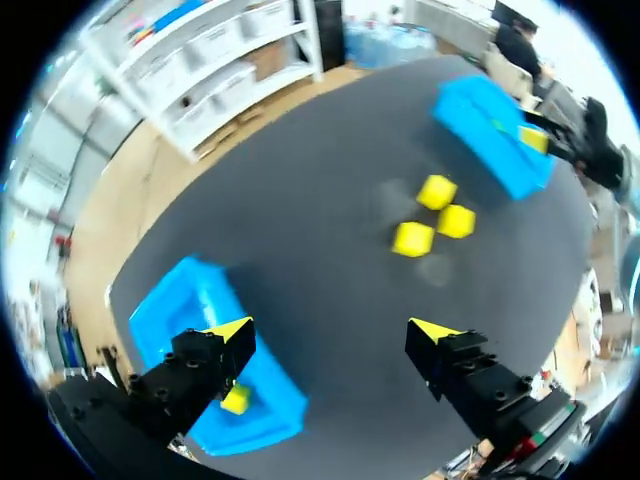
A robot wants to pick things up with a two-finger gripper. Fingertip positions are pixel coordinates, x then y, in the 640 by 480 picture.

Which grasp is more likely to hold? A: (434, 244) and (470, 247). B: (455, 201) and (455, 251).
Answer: B

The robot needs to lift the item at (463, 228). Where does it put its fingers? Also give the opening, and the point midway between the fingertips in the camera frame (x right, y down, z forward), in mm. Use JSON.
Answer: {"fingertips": [[430, 221], [472, 230]], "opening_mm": 70, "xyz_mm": [166, -25, 248]}

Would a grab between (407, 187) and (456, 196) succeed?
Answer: Yes

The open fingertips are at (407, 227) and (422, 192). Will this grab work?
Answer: No

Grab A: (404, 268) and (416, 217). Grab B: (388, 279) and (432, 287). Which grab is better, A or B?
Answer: A

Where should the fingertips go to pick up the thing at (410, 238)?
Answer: [[388, 235], [431, 248]]

